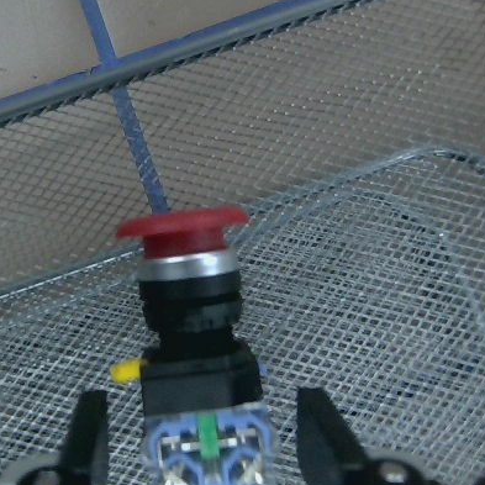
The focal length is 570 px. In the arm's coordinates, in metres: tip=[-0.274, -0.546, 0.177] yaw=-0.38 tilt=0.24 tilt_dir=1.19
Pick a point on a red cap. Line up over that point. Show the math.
Red cap: at (188, 232)
Where the gripper would land: (194, 398)
Offset right in the image ≈ -0.001 m
Offset up in the image ≈ 0.058 m
Image right, in the arm's axes = (cos(yaw), sin(yaw)) = (cos(-0.38), sin(-0.38)) = (0.929, -0.371)
Image up, in the arm's axes = (-sin(yaw), cos(yaw)) = (0.371, 0.929)
Move = offset right × image right + offset up × image up = -0.001 × (0.929, -0.371) + 0.058 × (0.371, 0.929) = (0.021, 0.054) m
New position = tip + move = (-0.274, -0.546) + (0.021, 0.054) = (-0.253, -0.492) m
Length of the move = √(0.021² + 0.054²) = 0.058 m
Lined up to begin with (within 0.02 m)? 0.058 ≥ 0.02, so no
